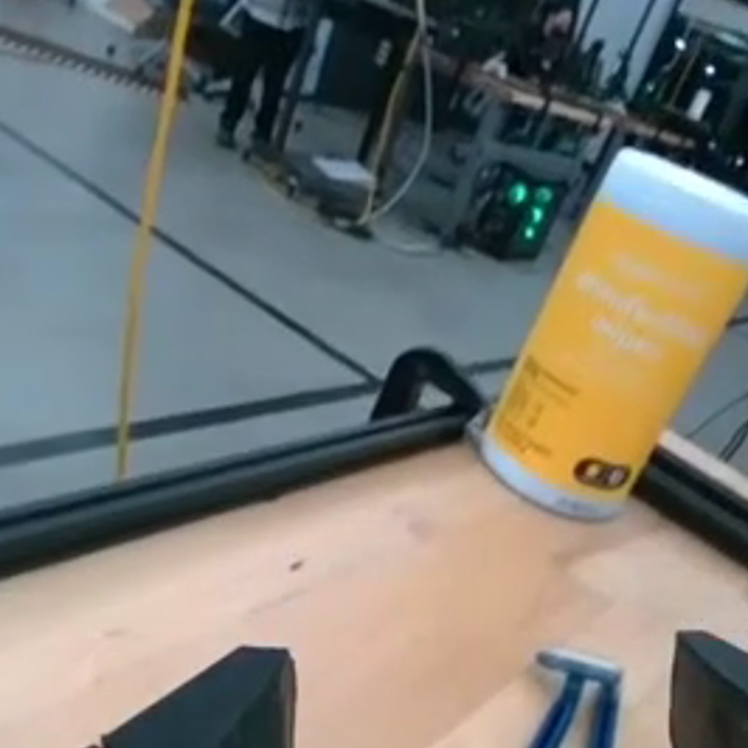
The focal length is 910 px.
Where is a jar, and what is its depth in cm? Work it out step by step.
Location: (631, 324)
Edge pixels: (532, 502), (705, 176)
Size in pixels = √((705 − 532)² + (502 − 176)²) = 369 px
Real size ≈ 21.7 cm
Distance from the camera = focal length × real size ÷ size in pixels = 910 × 21.7 ÷ 369 = 53.5 cm
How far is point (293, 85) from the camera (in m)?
4.72
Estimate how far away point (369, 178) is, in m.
4.50
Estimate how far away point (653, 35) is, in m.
5.10
